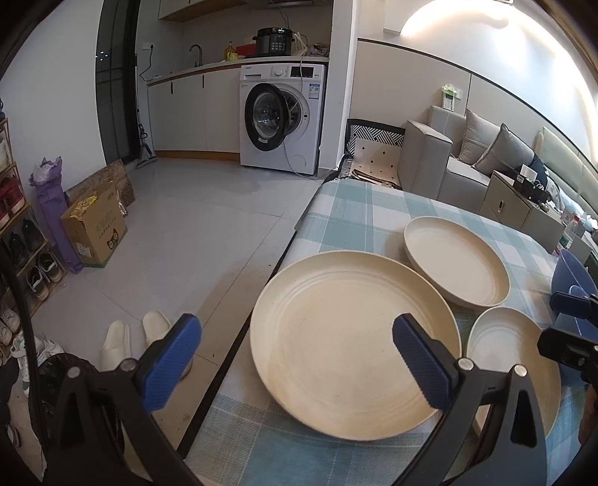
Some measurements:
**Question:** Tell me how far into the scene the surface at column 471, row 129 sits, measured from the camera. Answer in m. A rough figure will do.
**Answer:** 1.2

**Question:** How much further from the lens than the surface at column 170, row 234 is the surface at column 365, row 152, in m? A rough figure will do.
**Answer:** 0.9

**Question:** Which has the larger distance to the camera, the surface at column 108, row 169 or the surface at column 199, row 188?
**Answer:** surface at column 199, row 188

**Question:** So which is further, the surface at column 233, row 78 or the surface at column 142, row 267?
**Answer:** surface at column 233, row 78

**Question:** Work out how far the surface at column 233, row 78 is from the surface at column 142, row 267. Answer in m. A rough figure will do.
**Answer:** 1.5

